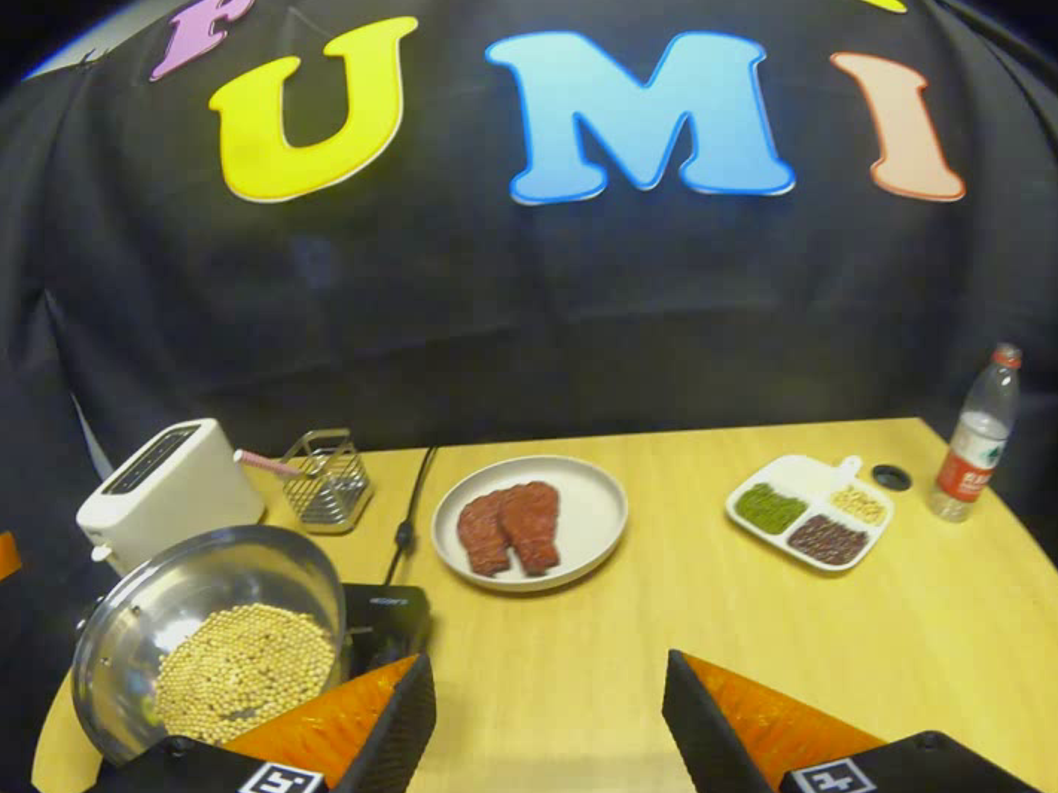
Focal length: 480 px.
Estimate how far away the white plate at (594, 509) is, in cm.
52.5
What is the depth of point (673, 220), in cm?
50.0
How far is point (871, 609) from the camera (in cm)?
34.0
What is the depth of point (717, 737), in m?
0.091
